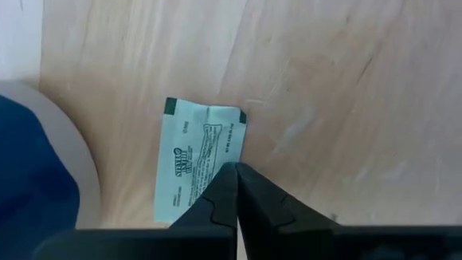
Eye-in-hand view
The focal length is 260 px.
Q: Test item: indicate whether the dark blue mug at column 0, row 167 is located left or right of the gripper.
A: Left.
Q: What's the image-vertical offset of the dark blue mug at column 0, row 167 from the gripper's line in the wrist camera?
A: Up: 0.6 in.
